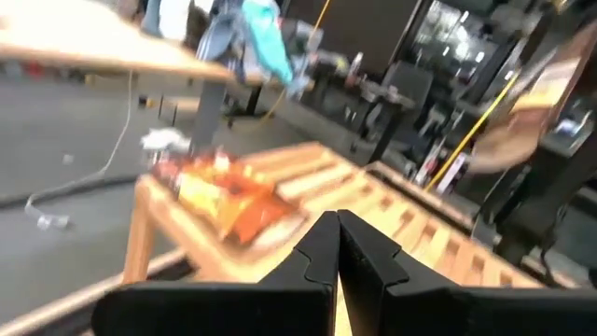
(1) Which one is deeper in the image, the spot at (81,139) or the spot at (31,231)?
Solution: the spot at (81,139)
(2) Say how much deeper the spot at (461,69) sits than the spot at (210,255). (in feet)
Solution: approximately 9.9 ft
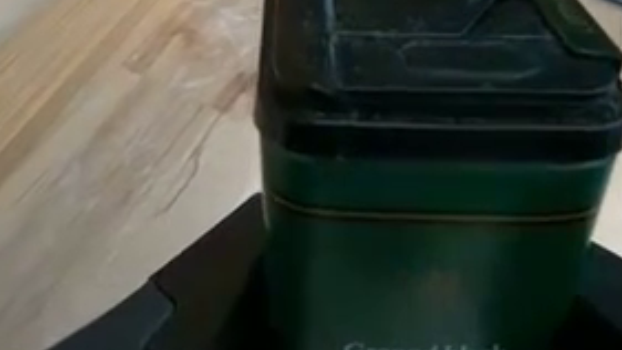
(3) Which one is deeper in the image, the spot at (98,18) or the spot at (111,304)?
Solution: the spot at (98,18)
(4) Say how much deeper the spot at (29,16) sits than the spot at (452,165). (in feet)
Solution: approximately 0.4 ft
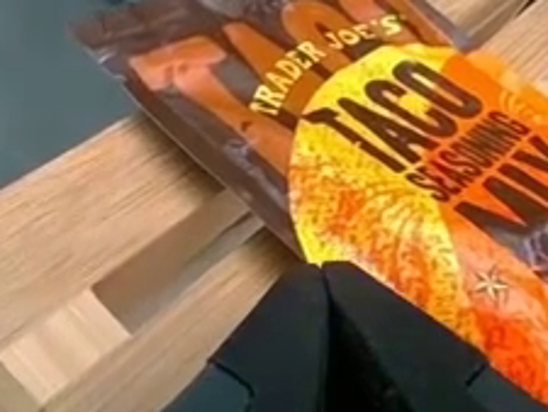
(5) Which one is deeper in the image, the spot at (412,32) or the spot at (45,257)?
Solution: the spot at (412,32)
(6) Say how much deeper the spot at (337,147) sits than the spot at (291,340). (in feet)
Solution: approximately 0.2 ft
